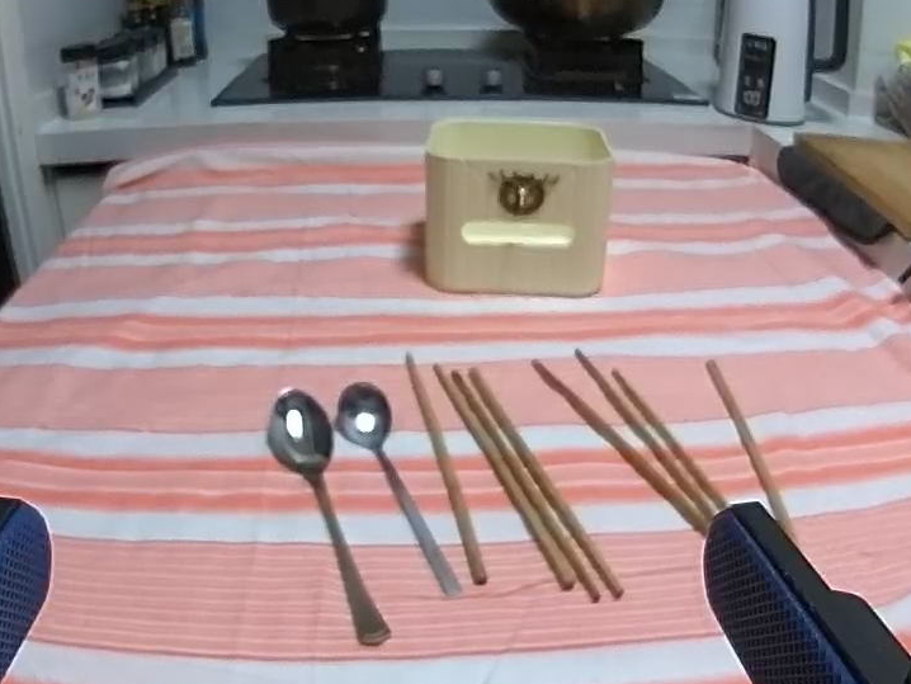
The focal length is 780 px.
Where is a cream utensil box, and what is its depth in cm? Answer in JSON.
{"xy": [517, 192], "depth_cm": 64.3}
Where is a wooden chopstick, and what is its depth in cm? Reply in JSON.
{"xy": [467, 534], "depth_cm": 41.9}
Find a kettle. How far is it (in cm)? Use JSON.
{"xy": [770, 60], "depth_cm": 95.4}
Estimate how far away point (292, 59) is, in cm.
124.0
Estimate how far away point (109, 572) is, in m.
0.396
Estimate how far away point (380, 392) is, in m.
0.518
